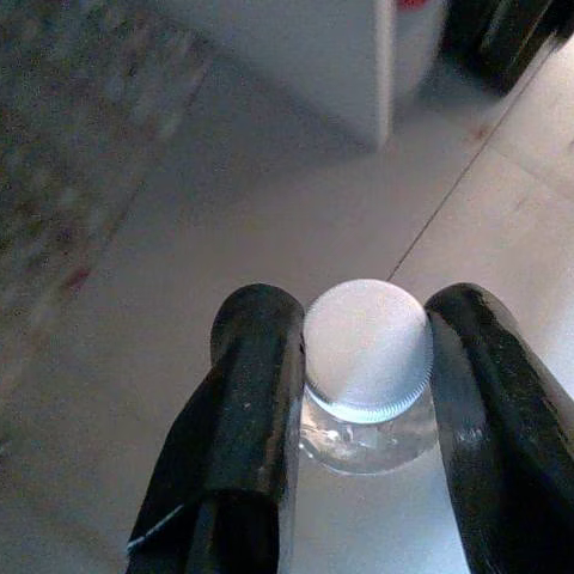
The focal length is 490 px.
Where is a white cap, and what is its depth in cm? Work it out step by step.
Location: (366, 328)
Opposite edges: (368, 280), (368, 422)
Size in the image = 422 − 280 = 142 px
True size ≈ 2.8 cm
Depth = focal length × true size ÷ size in the image = 490 × 2.8 ÷ 142 = 9.7 cm
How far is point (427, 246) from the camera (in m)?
0.65
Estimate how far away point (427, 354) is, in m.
0.10
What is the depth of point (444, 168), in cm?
64.5
